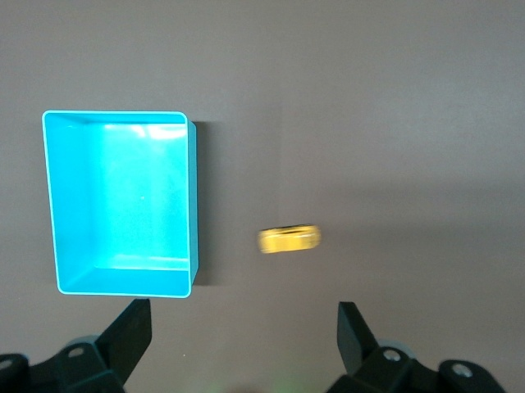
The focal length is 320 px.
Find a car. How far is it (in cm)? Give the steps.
Position in the image: (289, 239)
Opposite edges: (258, 242), (320, 235)
Apparent span = √((320 − 258)² + (242 − 235)²) = 62 px
True span ≈ 12.4 cm
Distance = focal length × true span / apparent span = 320 × 12.4 / 62 = 64.0 cm
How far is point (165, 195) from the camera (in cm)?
63.2
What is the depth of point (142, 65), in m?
0.594
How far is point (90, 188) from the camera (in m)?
0.630
